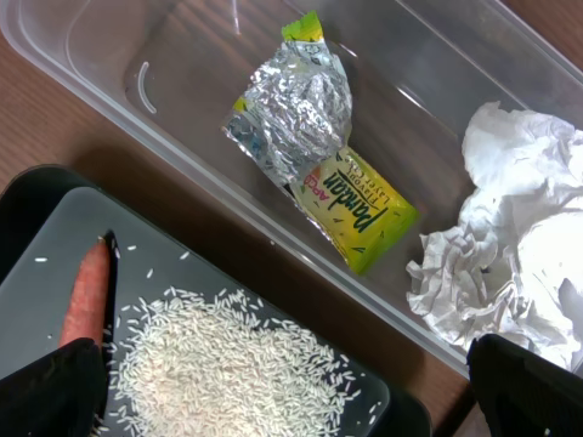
**fingertips—the paper near (552, 232) distance?**
approximately 7.2 inches

